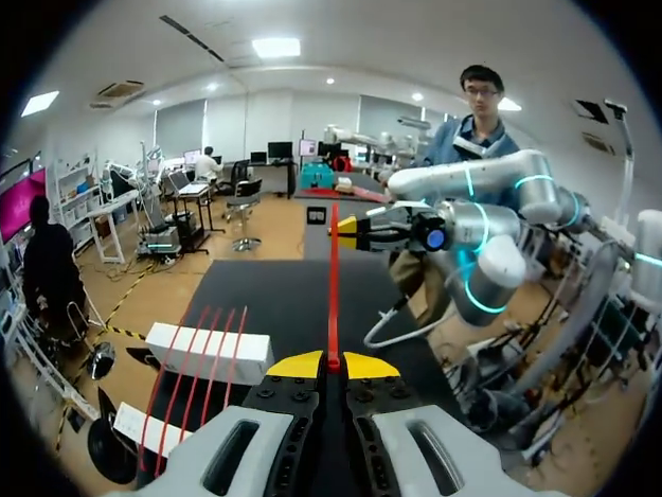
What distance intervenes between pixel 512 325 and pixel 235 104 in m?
6.21

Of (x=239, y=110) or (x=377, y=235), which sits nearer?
(x=377, y=235)

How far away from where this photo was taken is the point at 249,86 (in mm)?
3474

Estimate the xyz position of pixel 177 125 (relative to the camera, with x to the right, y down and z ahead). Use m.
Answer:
(-3.857, -3.120, 4.014)

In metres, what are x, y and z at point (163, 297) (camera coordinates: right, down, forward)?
(-1.567, 0.436, 1.632)

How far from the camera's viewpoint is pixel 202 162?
12.512 feet

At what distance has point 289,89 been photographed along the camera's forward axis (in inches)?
155.66

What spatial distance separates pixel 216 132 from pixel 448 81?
493.1 cm

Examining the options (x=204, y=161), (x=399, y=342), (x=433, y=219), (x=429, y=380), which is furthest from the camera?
(x=204, y=161)

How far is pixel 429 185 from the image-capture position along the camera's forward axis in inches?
22.46

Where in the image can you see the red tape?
(334, 302)

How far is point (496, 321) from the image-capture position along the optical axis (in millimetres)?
1630

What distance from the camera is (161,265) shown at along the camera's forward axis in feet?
6.75

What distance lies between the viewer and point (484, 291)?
31.5 cm

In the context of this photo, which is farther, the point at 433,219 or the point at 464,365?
the point at 464,365

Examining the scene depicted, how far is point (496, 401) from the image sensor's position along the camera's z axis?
68.6 cm

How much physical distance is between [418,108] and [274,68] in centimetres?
348.0

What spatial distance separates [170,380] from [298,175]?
463.1 cm
